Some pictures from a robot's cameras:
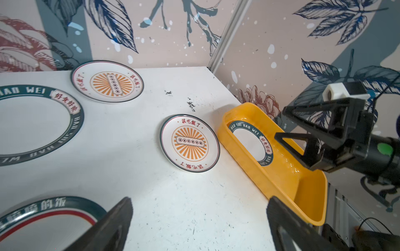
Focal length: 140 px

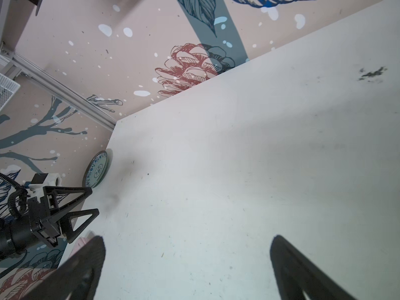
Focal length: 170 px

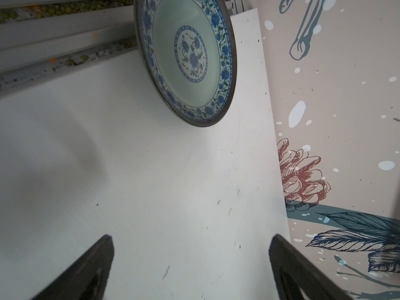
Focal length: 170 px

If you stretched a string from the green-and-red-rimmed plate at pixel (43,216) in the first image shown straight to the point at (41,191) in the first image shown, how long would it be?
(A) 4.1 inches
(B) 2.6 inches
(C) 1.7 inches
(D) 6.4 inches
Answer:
C
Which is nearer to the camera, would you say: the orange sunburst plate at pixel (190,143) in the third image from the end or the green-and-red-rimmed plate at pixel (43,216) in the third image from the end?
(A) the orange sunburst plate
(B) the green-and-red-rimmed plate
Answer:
B
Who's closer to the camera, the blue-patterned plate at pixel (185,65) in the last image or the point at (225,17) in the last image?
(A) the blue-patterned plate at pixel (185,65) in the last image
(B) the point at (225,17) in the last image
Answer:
A
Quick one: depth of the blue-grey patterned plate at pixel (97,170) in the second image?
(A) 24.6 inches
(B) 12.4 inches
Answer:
A
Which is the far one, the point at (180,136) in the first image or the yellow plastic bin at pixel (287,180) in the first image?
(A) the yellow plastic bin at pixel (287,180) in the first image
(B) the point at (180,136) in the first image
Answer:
A
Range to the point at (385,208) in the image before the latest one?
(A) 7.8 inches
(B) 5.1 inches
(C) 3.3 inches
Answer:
A
